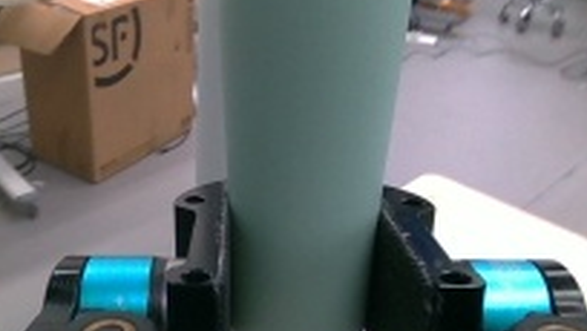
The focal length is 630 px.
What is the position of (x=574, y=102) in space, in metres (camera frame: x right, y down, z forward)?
(1.349, -0.301, 3.174)

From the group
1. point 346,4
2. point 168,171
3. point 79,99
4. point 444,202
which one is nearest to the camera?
point 346,4

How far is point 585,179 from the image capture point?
7.976 feet

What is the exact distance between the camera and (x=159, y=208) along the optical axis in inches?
74.50

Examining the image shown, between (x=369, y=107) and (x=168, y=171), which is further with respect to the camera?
(x=168, y=171)

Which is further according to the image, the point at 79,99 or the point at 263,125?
the point at 79,99

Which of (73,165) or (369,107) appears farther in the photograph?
(73,165)

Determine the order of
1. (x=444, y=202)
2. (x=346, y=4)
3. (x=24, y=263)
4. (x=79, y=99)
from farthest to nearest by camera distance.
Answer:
(x=79, y=99)
(x=24, y=263)
(x=444, y=202)
(x=346, y=4)

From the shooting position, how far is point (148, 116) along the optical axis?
2.096 m

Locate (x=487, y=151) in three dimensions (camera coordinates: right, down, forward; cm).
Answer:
(76.0, -5.2, 255.4)

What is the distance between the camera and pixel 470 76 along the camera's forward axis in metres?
3.348

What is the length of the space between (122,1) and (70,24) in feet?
0.745

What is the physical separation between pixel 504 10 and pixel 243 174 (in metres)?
4.934

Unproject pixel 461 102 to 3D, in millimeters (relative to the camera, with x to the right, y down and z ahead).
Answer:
(770, -288, 2996)

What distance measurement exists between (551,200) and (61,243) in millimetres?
1646

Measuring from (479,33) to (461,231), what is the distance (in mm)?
3646

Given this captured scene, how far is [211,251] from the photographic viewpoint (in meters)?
0.082

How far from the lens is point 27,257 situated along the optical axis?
5.205 ft

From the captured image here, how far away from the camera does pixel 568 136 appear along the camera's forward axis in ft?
9.161

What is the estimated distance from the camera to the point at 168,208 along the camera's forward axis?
1.899m

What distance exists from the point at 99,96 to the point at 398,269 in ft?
6.142

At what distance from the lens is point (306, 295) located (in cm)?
9.2

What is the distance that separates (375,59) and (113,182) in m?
1.989
